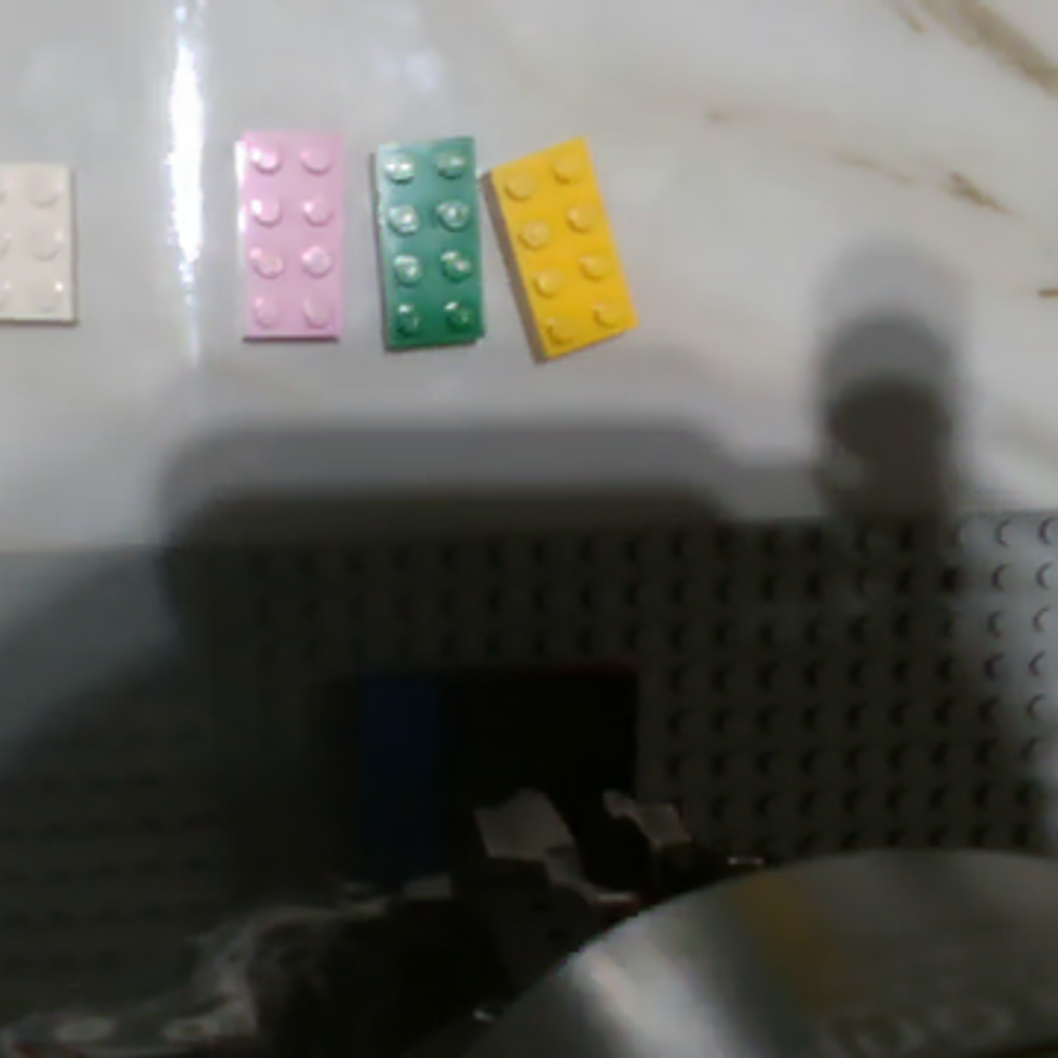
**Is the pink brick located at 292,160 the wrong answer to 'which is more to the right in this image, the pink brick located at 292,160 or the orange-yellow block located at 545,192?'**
yes

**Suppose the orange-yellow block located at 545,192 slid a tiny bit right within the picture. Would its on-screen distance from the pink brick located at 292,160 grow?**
yes

